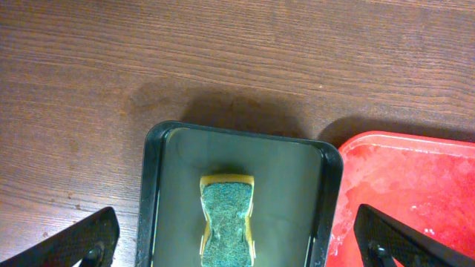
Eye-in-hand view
how far left or right do the fingers have to go to be in line with the sponge near [226, 249]
No need to be exact. Say it as you would aloud. Eleven millimetres left
how far forward must the claw go to be level with the sponge near [226, 249]
No need to be exact. Say it as you would aloud. Ninety-seven millimetres
Suppose you drive the end effector forward by 400 millimetres. Would you still come up short of the red tray near [410, 171]? No
wrist camera vertical offset from the gripper axis to the sponge near [226, 249]
No need to be exact. Say it as you would aloud. One hundred forty-one millimetres down
Tell me whether the red tray near [410, 171] sits left of the fingers. No
